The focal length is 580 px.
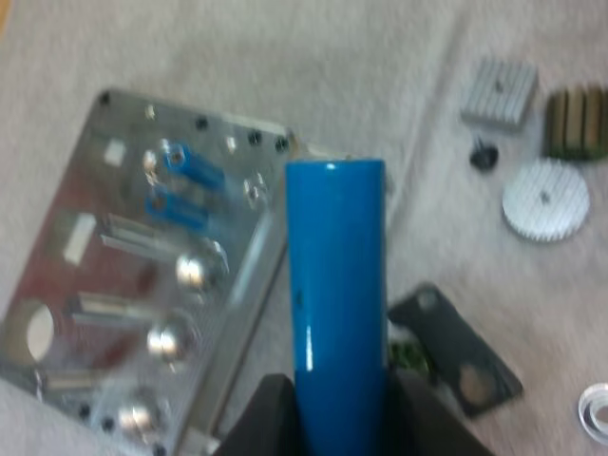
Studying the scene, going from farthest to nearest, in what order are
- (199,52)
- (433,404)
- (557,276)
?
(199,52) > (557,276) > (433,404)

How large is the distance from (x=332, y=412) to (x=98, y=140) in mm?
414

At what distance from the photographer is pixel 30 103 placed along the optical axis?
0.557 metres

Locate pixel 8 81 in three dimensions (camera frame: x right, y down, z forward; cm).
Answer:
(-30.3, -15.6, 57.4)

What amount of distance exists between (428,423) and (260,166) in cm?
33.6

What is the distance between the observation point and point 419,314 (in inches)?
14.86

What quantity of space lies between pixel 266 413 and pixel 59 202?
42.6cm

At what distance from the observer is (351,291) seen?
0.272ft

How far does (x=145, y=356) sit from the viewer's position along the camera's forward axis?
0.397 m

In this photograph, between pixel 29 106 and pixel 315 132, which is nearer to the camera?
pixel 315 132

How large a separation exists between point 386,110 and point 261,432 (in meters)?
0.377

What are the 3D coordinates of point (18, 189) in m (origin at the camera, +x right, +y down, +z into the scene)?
(-0.276, -0.046, 0.543)

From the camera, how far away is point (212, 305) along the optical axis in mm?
389

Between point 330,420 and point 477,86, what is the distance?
0.350 meters

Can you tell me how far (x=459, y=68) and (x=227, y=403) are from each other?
29.2 centimetres

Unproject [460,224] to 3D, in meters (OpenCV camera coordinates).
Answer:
(0.097, -0.010, 0.389)

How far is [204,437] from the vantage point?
0.400m

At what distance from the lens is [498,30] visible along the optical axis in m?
0.402

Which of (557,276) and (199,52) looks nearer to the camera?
(557,276)

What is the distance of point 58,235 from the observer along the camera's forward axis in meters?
0.448

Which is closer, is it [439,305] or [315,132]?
[439,305]

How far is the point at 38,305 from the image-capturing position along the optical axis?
443 mm

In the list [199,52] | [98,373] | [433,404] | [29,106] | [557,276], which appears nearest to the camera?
[433,404]
